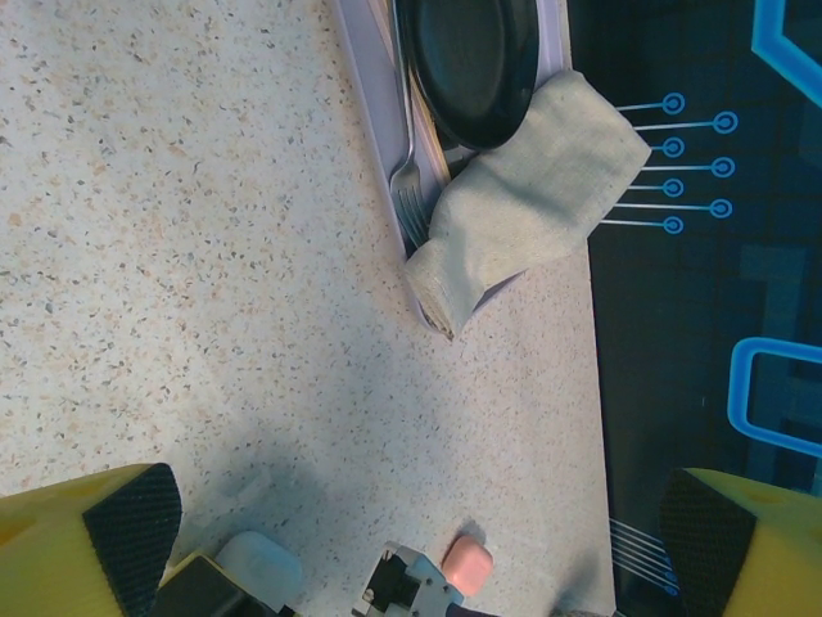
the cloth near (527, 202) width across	99 millimetres
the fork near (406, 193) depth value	318 millimetres
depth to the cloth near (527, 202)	358 millimetres
